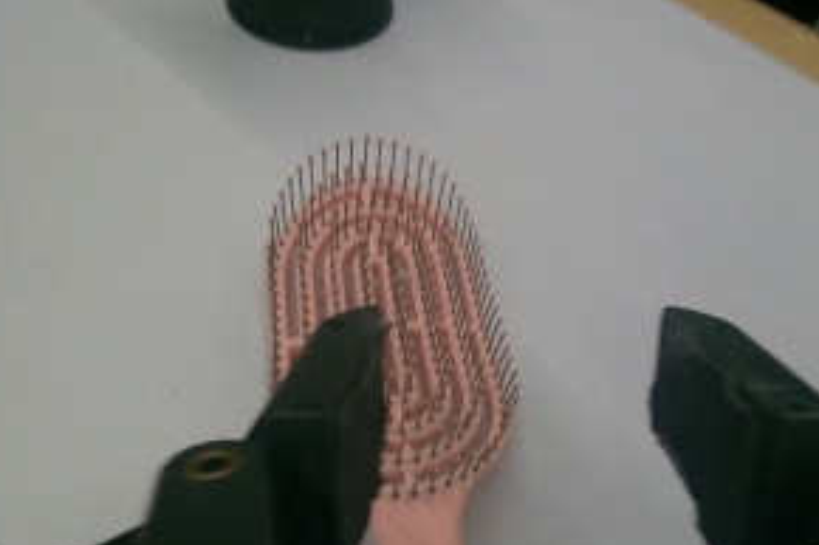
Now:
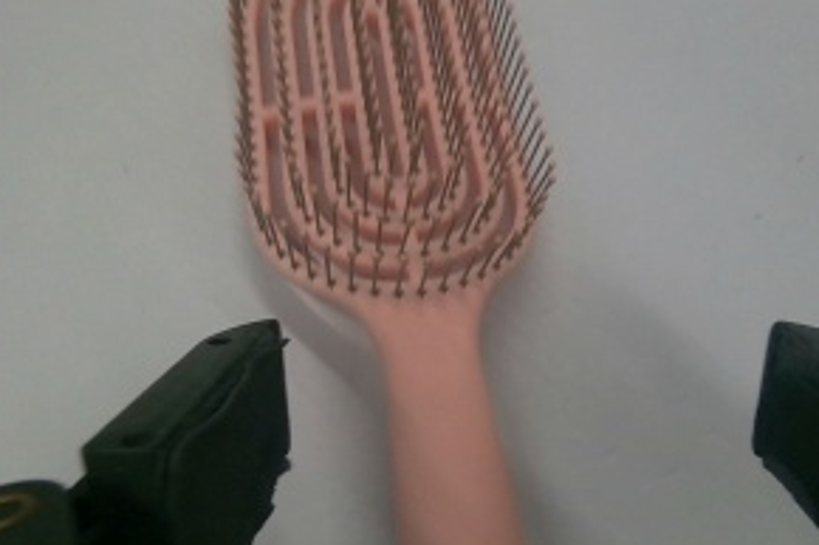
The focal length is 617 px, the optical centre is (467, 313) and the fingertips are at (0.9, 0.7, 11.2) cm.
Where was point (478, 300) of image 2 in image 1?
[461, 498]
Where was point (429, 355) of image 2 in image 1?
out of view
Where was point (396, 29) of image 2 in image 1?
[393, 273]
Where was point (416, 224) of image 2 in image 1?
[410, 435]
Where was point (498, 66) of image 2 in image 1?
[475, 297]
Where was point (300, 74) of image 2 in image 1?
[318, 312]
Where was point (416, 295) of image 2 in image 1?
[409, 496]
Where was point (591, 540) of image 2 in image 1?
out of view
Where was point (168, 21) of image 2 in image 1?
[216, 270]
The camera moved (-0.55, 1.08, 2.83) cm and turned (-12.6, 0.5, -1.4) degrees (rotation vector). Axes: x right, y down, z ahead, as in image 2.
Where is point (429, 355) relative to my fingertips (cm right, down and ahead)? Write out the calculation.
In image 1: out of view, so can't triangulate
Estimated depth ≈ 12.6 cm
Right of the camera = (x - centre x) * depth / focal length = (429 - 467) * 12.6 / 617 = -0.8 cm
Down from the camera = (y - centre y) * depth / focal length = (355 - 313) * 12.6 / 617 = 0.9 cm
Offset = (right, down, depth) - fingertips = (-0.8, 0.9, 12.6) - (0.9, 0.7, 11.2) = (-1.7, 0.2, 1.4) cm
Between the fingers? maybe
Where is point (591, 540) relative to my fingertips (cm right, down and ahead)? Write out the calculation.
In image 1: out of view, so can't triangulate
Estimated depth ≈ 14.2 cm
Right of the camera = (x - centre x) * depth / focal length = (591 - 467) * 14.2 / 617 = 2.9 cm
Down from the camera = (y - centre y) * depth / focal length = (540 - 313) * 14.2 / 617 = 5.2 cm
Offset = (right, down, depth) - fingertips = (2.9, 5.2, 14.2) - (0.9, 0.7, 11.2) = (2.0, 4.5, 3.0) cm
Between the fingers? no
